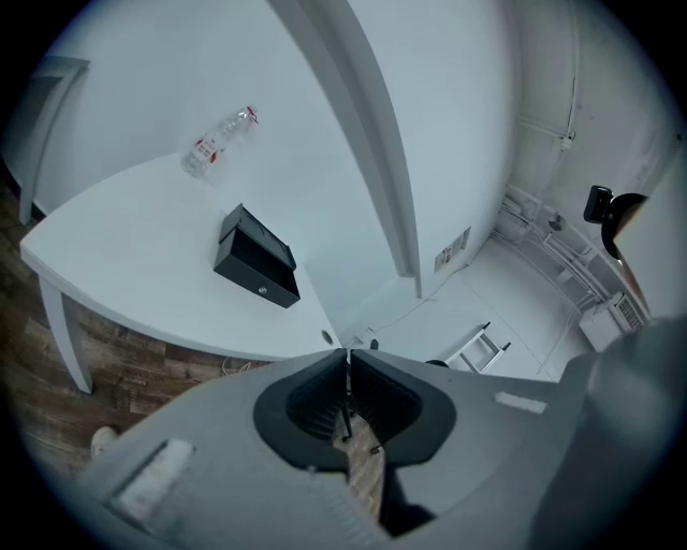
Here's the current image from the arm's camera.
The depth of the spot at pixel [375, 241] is 1087 mm.
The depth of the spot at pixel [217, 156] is 393 mm.
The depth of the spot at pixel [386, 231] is 1079 mm.
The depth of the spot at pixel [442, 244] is 1288 mm.
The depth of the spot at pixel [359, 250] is 1076 mm.
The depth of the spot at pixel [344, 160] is 634 mm.
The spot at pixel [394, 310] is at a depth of 1997 mm.
